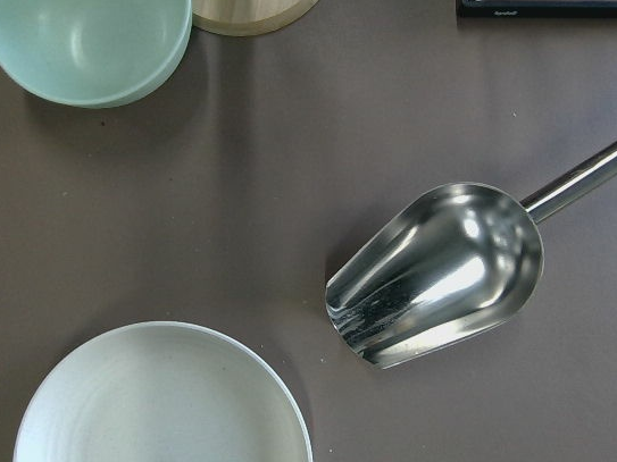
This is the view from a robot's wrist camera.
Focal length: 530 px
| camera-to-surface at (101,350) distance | 36.2 centimeters |
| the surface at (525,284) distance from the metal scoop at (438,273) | 5.6 centimeters |
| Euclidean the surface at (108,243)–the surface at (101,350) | 7.7 centimeters |
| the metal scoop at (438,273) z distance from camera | 35.4 centimeters |
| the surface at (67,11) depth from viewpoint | 38.2 centimeters |
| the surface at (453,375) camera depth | 37.2 centimeters |
